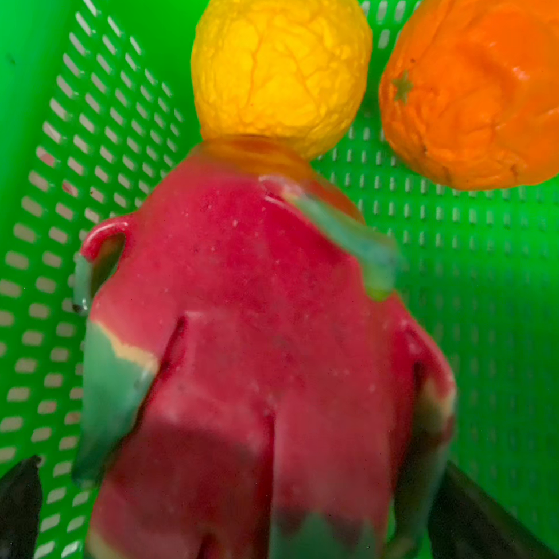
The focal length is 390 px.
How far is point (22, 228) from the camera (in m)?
0.105
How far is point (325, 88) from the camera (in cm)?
13.1
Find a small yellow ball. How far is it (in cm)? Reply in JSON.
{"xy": [280, 55], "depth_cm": 12.6}
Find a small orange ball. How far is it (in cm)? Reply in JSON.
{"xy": [507, 68], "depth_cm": 11.1}
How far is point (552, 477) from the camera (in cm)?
14.2
